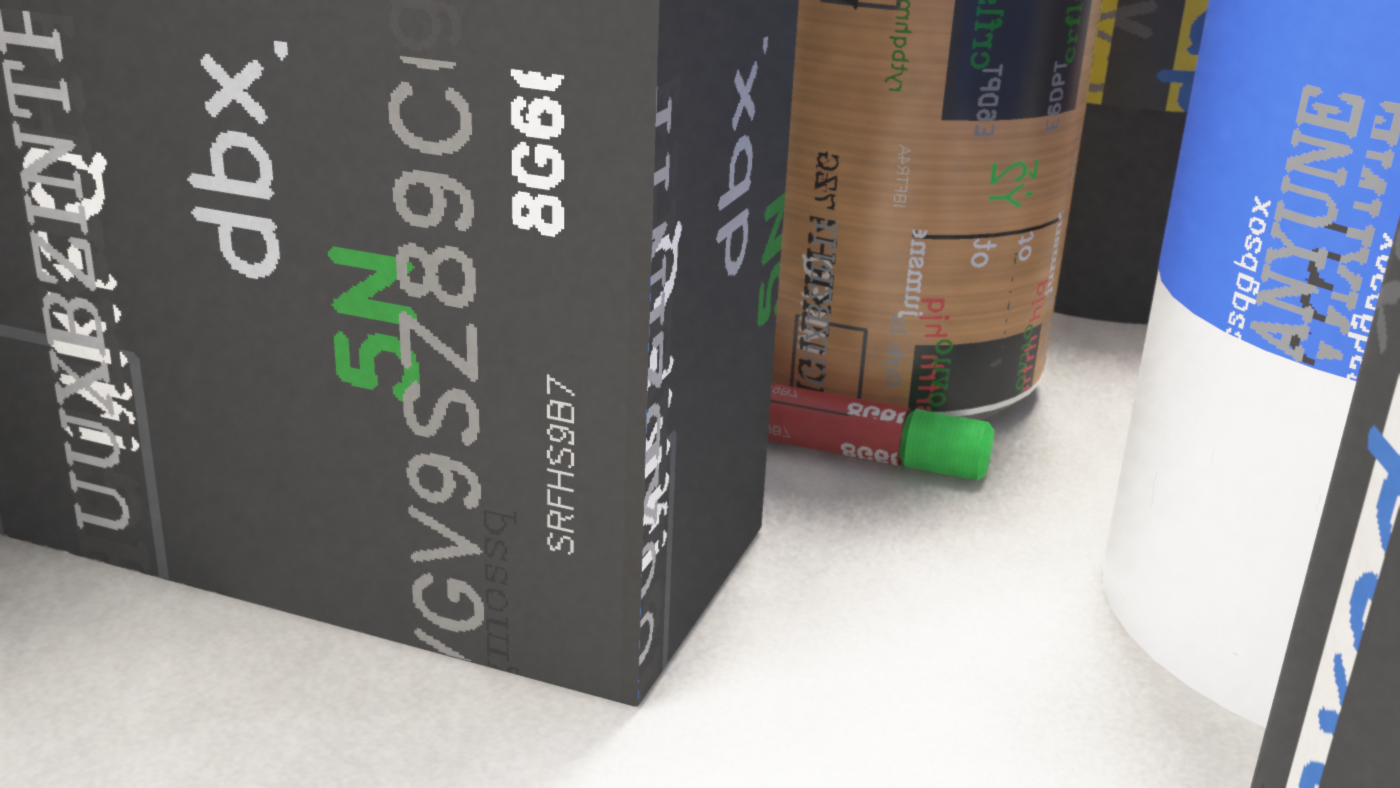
Q: Is the spot at (143, 257) less than 0.08 m out from the lens? True or false?
A: false
Q: Is the spot at (771, 336) less than 0.4 m out from the lens? True or false?
A: true
Q: Is the spot at (1314, 214) less than 0.06 m out from the lens? True or false?
A: false
Q: Is the spot at (446, 58) less than 0.052 m out from the lens? True or false?
A: false
